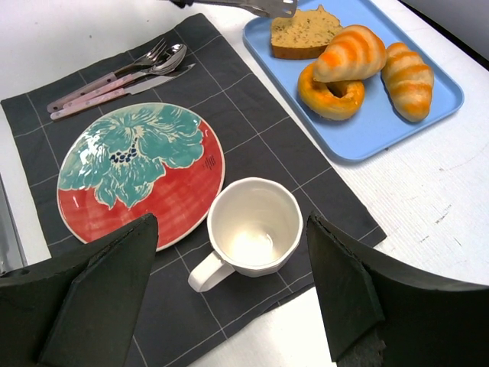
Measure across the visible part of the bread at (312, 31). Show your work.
Real size ≈ 11.2 cm
Edge pixels: (271, 40), (341, 26)
Size in pixels = √((341 − 271)² + (40 − 26)²) = 71 px
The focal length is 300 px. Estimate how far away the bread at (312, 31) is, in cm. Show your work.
Distance = focal length × real size ÷ size in pixels = 300 × 11.2 ÷ 71 = 47.3 cm
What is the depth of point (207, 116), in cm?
44.2
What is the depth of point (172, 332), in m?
0.329
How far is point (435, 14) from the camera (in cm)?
50.5
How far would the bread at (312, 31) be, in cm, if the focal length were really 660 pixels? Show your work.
Distance = focal length × real size ÷ size in pixels = 660 × 11.2 ÷ 71 = 104.1 cm
